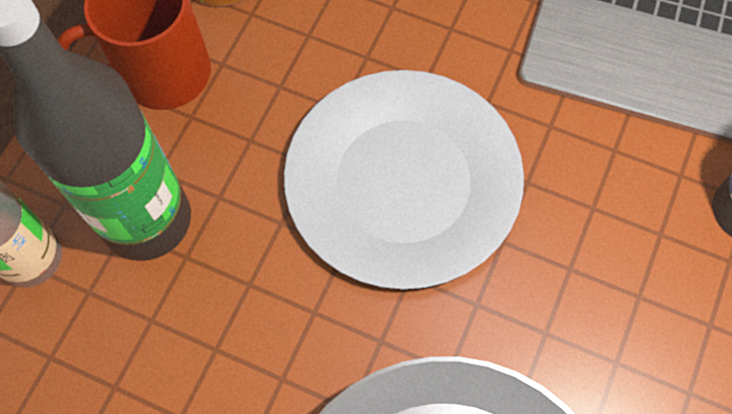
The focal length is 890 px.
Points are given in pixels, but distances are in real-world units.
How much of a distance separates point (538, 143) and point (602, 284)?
13.3cm

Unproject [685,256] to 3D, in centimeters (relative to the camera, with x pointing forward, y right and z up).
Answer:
(71.4, 25.9, -4.0)

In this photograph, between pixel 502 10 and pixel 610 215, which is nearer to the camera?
pixel 610 215

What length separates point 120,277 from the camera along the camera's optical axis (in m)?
0.72

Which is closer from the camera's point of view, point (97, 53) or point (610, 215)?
point (610, 215)

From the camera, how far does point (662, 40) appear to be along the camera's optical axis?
777mm

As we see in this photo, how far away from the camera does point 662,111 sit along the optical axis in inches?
29.54

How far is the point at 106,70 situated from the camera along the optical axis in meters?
0.56

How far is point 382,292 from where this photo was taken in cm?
70.8

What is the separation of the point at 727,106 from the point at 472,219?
0.24 metres

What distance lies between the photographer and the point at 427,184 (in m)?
0.74

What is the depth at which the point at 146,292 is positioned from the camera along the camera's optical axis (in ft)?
2.34

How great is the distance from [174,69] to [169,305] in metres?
0.19

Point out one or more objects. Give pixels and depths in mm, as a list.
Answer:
- mug (141, 17): 772 mm
- plate (403, 179): 740 mm
- bottle (84, 130): 538 mm

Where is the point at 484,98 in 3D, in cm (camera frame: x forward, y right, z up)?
(77.2, 10.4, 9.5)

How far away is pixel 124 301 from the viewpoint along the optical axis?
710 millimetres

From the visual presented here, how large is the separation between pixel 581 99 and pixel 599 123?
0.03m
